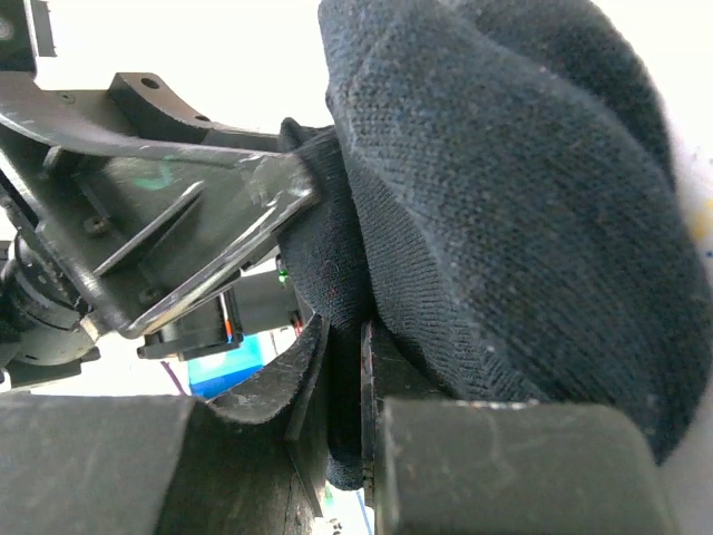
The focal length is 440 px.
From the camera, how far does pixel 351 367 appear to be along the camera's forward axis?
0.305ft

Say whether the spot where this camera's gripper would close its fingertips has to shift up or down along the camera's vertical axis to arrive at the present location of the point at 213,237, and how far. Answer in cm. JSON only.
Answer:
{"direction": "up", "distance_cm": 2.7}

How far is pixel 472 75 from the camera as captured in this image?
0.250 ft

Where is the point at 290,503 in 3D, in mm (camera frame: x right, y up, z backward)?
(-11, -35, -65)

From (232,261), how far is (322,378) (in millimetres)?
60

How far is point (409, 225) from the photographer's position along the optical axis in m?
0.103

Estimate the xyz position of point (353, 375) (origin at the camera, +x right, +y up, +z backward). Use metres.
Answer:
(-0.002, -0.022, -0.088)

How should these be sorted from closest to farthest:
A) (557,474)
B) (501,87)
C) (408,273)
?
(557,474) < (501,87) < (408,273)

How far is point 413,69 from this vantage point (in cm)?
8.0

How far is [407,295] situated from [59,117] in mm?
132

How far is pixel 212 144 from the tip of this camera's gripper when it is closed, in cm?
8.8

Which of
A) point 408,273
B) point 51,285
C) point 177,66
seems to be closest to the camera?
point 408,273

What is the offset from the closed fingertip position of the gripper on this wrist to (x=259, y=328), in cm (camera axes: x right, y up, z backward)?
(-10.3, -4.5, -29.4)

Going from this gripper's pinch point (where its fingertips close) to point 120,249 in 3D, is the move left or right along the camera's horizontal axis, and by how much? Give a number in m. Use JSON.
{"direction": "left", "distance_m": 0.074}

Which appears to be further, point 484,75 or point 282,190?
point 282,190

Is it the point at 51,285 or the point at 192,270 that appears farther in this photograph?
the point at 51,285

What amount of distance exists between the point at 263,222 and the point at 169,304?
1.66 inches

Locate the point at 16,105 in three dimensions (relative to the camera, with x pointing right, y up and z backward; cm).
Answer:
(-11.4, 5.2, -14.1)

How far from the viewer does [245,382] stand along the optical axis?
0.084 metres

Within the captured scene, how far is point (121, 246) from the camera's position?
15.1 centimetres

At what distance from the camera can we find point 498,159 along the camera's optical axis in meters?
0.074

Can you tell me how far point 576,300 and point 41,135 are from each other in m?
0.154

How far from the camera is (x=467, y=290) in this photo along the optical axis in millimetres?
76

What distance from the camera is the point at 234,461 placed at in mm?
40

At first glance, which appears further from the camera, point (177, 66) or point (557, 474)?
point (177, 66)

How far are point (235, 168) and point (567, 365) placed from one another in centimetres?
9.8
